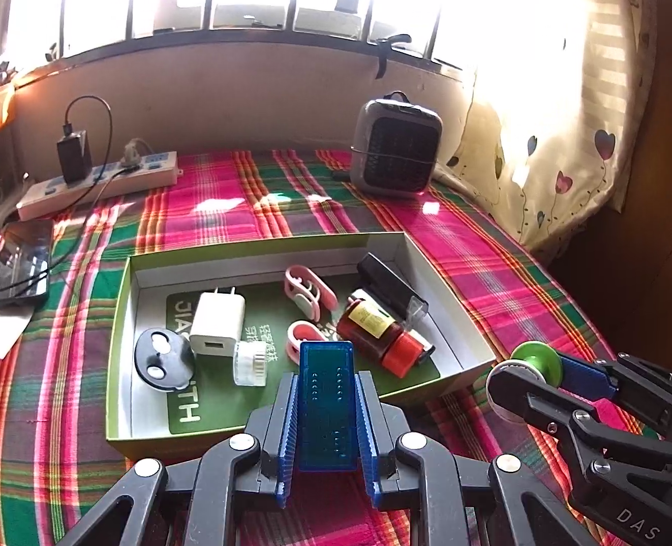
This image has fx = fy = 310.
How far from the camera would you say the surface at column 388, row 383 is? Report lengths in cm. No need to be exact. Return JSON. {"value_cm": 20}
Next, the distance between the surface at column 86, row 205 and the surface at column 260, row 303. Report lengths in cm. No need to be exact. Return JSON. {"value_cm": 30}
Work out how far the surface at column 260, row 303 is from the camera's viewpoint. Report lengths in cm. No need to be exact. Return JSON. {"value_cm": 23}
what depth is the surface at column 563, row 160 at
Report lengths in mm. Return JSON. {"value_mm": 496}
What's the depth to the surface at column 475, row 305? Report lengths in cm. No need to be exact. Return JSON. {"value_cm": 28}
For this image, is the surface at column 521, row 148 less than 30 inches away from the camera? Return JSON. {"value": true}
